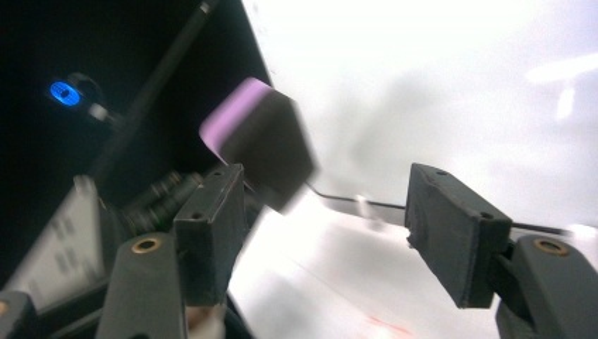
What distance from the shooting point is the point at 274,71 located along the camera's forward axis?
0.35 m

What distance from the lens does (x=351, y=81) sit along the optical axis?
233 millimetres

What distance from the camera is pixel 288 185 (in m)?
0.19

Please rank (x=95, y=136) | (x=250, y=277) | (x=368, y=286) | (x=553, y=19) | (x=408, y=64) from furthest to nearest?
1. (x=95, y=136)
2. (x=250, y=277)
3. (x=368, y=286)
4. (x=408, y=64)
5. (x=553, y=19)

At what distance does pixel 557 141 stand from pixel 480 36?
0.188 ft

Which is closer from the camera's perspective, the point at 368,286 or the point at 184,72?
the point at 368,286

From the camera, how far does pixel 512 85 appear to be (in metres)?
0.14

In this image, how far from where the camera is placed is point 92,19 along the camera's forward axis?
3.549 ft

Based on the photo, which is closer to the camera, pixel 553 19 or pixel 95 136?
pixel 553 19

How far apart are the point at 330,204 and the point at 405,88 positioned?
0.738ft

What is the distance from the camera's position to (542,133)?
0.13 meters

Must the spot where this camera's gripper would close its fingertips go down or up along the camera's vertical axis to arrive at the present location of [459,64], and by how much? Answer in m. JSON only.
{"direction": "up", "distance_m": 0.059}

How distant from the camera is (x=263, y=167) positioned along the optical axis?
0.17 meters

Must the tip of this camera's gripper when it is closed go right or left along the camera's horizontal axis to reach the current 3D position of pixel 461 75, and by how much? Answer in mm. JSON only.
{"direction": "right", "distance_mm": 74}

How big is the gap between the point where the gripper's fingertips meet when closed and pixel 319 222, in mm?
289

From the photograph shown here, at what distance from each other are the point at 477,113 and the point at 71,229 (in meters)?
0.24

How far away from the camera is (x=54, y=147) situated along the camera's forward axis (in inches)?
40.22

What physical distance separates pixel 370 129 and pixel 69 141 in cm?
115.7

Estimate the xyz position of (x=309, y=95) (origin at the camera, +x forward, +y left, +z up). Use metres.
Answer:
(0.298, -0.011, 0.071)

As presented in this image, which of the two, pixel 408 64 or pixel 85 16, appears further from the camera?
pixel 85 16

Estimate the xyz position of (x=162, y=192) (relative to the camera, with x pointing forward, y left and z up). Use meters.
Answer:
(0.241, 0.107, -0.019)

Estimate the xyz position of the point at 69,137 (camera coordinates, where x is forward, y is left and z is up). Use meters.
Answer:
(1.036, 0.778, 0.107)

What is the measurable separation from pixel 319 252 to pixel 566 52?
0.29 m

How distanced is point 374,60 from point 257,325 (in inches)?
13.54

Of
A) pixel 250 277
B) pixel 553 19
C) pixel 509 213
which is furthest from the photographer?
pixel 250 277

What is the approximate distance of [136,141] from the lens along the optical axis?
102.1 cm

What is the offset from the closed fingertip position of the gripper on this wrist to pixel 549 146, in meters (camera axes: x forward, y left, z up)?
(0.020, -0.100, 0.016)
